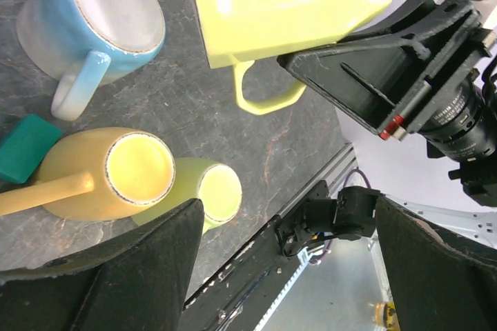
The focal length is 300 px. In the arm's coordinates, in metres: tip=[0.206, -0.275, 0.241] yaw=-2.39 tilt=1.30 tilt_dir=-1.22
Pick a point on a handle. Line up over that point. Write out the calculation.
Handle: pixel (79, 85)
Going straight down, the gripper lands at: (141, 213)
Gap right in the image ≈ -0.044 m
Gap up in the image ≈ 0.097 m
Image right, in the arm's axes = (cos(yaw), sin(yaw)) = (cos(-2.39), sin(-2.39)) = (-0.731, -0.683)
Image up, in the arm's axes = (-sin(yaw), cos(yaw)) = (0.683, -0.731)
Move = gap right × image right + gap up × image up = -0.044 × (-0.731, -0.683) + 0.097 × (0.683, -0.731) = (0.098, -0.041) m
Goal = tip + move = (0.206, -0.275) + (0.098, -0.041) = (0.304, -0.316) m
Length of the move = √(0.098² + (-0.041)²) = 0.106 m
Lined up before moving (within 0.02 m)? 0.106 ≥ 0.02, so no
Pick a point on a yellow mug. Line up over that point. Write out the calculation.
Yellow mug: pixel (253, 29)
Going straight down, the gripper lands at: (141, 213)
Gap right in the image ≈ -0.026 m (as if seen from straight overhead; perspective puts the point's pixel right of the landing spot)
Gap up in the image ≈ 0.085 m
Image right, in the arm's axes = (cos(yaw), sin(yaw)) = (cos(-2.39), sin(-2.39)) = (-0.731, -0.683)
Image up, in the arm's axes = (-sin(yaw), cos(yaw)) = (0.683, -0.731)
Move = gap right × image right + gap up × image up = -0.026 × (-0.731, -0.683) + 0.085 × (0.683, -0.731) = (0.077, -0.044) m
Goal = tip + move = (0.206, -0.275) + (0.077, -0.044) = (0.283, -0.319) m
Length of the move = √(0.077² + (-0.044)²) = 0.089 m
Lined up before moving (within 0.02 m)? 0.089 ≥ 0.02, so no
